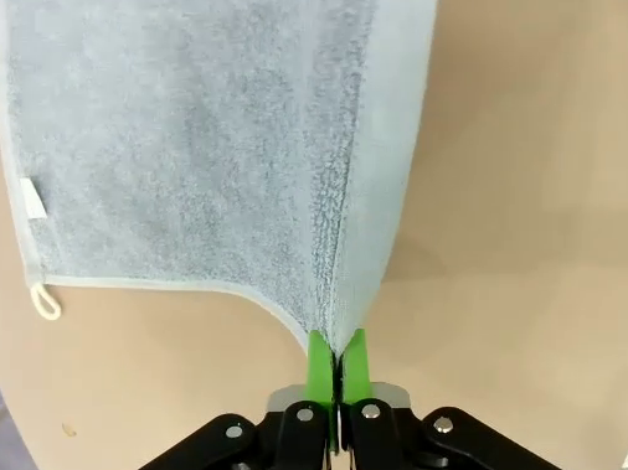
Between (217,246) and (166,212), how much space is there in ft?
0.127

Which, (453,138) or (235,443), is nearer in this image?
(235,443)

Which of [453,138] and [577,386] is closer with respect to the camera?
[453,138]

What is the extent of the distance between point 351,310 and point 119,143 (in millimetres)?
195

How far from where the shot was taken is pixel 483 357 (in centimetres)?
25.3

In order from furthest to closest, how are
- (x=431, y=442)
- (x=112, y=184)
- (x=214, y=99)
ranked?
(x=112, y=184) → (x=214, y=99) → (x=431, y=442)

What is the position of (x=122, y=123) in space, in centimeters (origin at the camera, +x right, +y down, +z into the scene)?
(-11.8, -6.8, 25.5)

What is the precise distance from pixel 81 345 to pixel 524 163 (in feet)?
1.121

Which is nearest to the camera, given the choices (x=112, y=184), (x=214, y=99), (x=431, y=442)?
(x=431, y=442)

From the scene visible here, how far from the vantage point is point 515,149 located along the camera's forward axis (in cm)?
21.3

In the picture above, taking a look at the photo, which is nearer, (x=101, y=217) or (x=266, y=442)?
(x=266, y=442)

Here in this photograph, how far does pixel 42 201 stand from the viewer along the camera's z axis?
0.944ft

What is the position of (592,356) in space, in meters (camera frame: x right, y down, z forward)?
(0.173, 0.076, 0.237)

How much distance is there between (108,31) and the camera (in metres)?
0.238

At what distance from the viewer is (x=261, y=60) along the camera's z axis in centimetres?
22.7

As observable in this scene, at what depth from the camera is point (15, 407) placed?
0.389 meters

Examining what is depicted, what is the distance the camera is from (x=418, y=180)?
9.02 inches

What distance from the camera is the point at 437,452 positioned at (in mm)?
97

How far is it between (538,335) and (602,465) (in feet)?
0.473

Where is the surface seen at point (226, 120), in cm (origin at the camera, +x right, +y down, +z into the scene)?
(-4.9, -6.3, 24.1)

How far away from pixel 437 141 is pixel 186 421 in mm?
272

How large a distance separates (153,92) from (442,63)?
0.163 meters

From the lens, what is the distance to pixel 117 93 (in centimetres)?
24.9
